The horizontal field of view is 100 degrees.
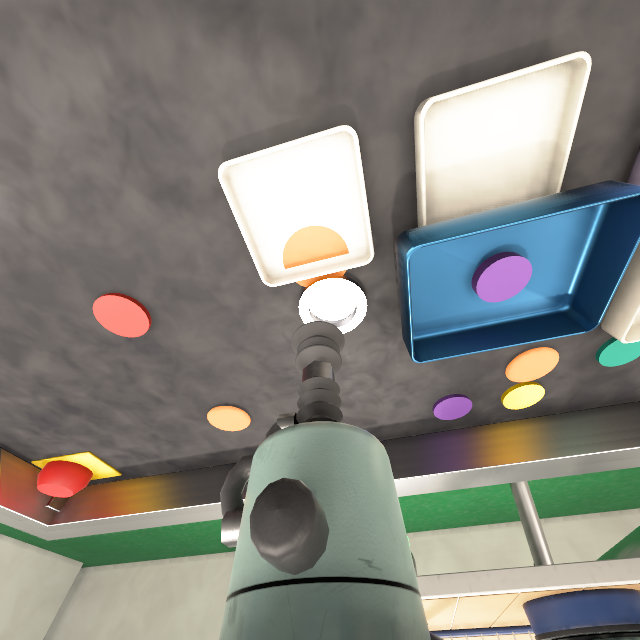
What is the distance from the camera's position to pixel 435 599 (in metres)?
0.413

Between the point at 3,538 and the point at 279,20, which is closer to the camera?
the point at 279,20

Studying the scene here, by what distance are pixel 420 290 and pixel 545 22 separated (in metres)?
0.177

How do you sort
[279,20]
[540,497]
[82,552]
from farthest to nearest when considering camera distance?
[82,552] → [540,497] → [279,20]

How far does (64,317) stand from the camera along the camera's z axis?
0.274 m

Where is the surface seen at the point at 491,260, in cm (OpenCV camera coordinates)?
(14.1, -4.9, 21.8)

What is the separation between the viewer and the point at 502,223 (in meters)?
0.176

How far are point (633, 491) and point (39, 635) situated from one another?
644.4 centimetres

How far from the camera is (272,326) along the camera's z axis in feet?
0.939

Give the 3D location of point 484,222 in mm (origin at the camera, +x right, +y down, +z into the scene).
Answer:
(113, -67, 183)

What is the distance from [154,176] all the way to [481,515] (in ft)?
12.699

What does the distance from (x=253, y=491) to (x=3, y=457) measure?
0.614 m

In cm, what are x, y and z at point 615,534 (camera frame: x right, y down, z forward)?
(297.8, 216.1, 267.8)

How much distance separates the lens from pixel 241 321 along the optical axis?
0.282m

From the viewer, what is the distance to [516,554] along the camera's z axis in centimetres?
273.8

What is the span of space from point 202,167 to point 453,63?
0.595 ft

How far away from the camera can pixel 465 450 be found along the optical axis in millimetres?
379

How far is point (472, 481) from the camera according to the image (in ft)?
1.242

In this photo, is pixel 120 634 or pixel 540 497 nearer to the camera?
pixel 540 497

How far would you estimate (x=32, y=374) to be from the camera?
1.055 feet

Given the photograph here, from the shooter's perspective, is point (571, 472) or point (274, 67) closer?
point (274, 67)

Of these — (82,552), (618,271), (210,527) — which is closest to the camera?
(618,271)

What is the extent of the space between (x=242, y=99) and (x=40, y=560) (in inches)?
208.33
